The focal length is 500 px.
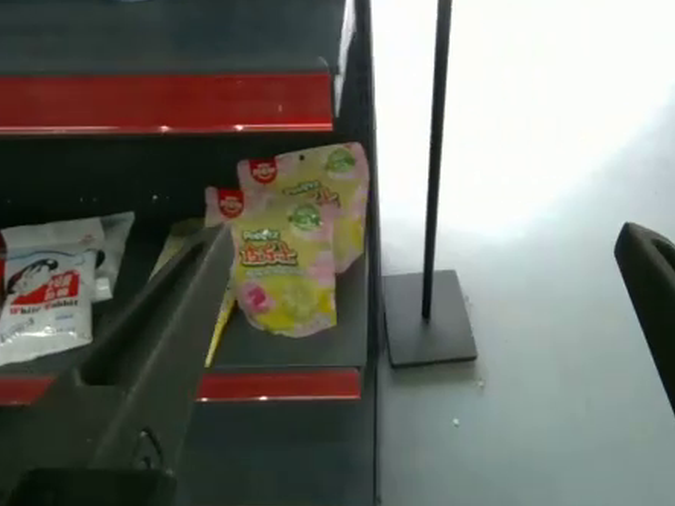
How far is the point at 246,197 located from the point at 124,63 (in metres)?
0.267

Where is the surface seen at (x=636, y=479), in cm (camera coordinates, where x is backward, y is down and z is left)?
(-101.7, 48.9, -64.5)

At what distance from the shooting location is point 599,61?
2150 millimetres

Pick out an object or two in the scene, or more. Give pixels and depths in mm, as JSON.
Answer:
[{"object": "grey floor", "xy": [585, 165], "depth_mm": 1724}]

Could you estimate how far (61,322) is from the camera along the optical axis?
0.733 meters

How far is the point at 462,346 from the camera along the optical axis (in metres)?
1.245

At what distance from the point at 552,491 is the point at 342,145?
0.866 meters

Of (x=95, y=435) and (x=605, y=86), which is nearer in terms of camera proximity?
(x=95, y=435)

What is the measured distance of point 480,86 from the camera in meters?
2.088

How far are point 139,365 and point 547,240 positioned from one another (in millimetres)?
1583

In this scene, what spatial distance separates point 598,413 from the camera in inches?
44.39

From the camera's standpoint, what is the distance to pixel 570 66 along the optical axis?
213.7cm

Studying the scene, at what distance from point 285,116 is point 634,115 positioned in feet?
6.578

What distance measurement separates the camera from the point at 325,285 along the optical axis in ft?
2.144

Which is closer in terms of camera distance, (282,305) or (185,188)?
(282,305)

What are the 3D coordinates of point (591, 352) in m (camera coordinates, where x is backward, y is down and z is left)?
(-1.236, 0.260, -0.660)

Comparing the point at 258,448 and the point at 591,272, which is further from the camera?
the point at 591,272

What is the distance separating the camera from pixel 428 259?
117.1cm
